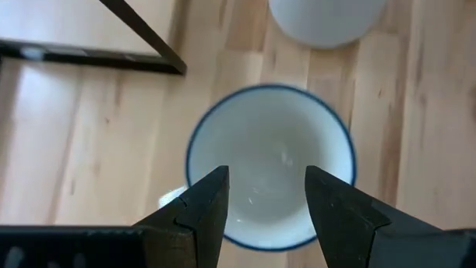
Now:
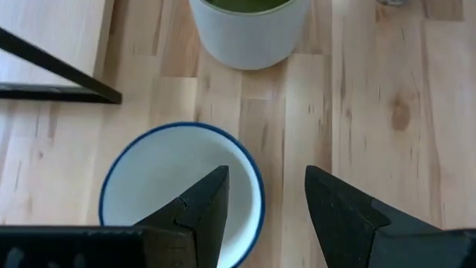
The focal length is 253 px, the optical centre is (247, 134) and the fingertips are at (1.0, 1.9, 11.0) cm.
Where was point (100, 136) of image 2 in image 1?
[163, 108]
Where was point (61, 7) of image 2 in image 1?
out of view
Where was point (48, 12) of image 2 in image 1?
out of view
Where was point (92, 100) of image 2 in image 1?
[158, 69]
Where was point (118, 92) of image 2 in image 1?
[184, 63]
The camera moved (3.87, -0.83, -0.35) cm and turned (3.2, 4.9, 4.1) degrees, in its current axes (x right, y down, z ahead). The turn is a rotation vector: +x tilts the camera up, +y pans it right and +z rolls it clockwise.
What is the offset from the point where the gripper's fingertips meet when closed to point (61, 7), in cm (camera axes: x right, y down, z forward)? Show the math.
In image 1: out of view, so can't triangulate
Estimated depth ≈ 21.4 cm
Right of the camera ≈ -16.0 cm
Down from the camera ≈ -10.9 cm
From the fingertips = (right, down, depth) - fingertips = (-16.0, -10.9, 21.4) - (1.0, 1.9, 11.0) = (-17.0, -12.8, 10.4) cm
Would closing now pinch that exact spot? no
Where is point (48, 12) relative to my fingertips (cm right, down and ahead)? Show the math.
In image 1: out of view, so can't triangulate
Estimated depth ≈ 21.4 cm
Right of the camera ≈ -17.1 cm
Down from the camera ≈ -10.5 cm
From the fingertips = (right, down, depth) - fingertips = (-17.1, -10.5, 21.4) - (1.0, 1.9, 11.0) = (-18.1, -12.4, 10.4) cm
Would closing now pinch that exact spot? no
